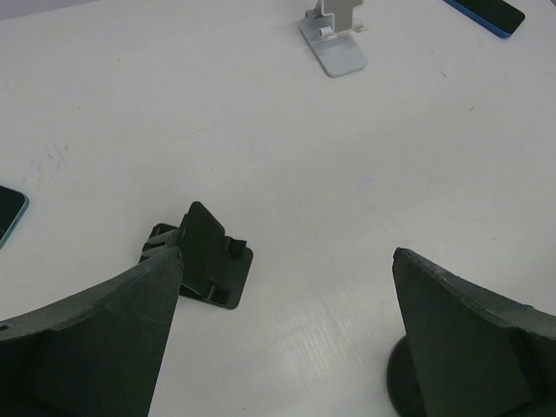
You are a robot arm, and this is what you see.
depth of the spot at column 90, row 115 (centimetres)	47.6
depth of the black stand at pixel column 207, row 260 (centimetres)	35.3
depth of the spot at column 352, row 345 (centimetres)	40.0
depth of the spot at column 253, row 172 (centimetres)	46.6
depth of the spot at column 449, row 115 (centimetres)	52.9
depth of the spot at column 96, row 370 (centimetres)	8.6
